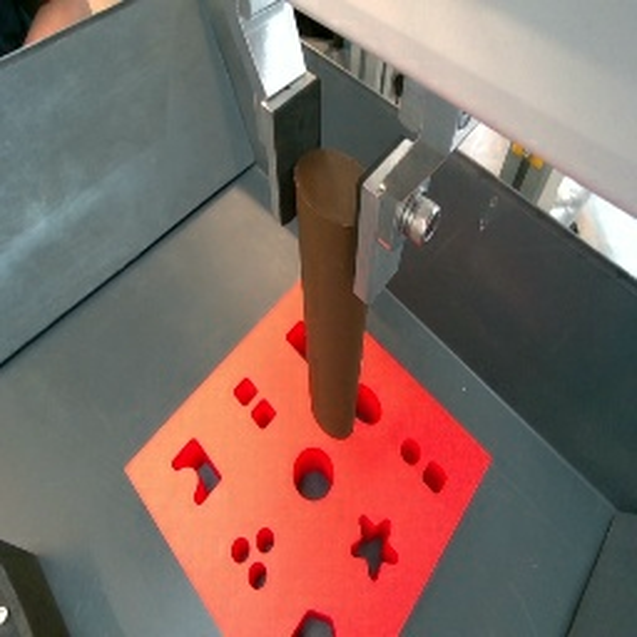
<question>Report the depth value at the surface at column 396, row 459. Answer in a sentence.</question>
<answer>From where the picture was taken, the surface at column 396, row 459 is about 34.1 centimeters away.</answer>
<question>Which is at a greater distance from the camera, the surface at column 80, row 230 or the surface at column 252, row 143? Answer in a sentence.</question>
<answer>Between the surface at column 80, row 230 and the surface at column 252, row 143, the one lying at greater depth is the surface at column 252, row 143.</answer>
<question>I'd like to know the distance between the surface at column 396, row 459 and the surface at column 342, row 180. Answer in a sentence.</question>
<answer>The surface at column 396, row 459 and the surface at column 342, row 180 sit about 24.8 centimeters from each other.</answer>
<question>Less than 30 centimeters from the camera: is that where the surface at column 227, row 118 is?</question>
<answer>No</answer>
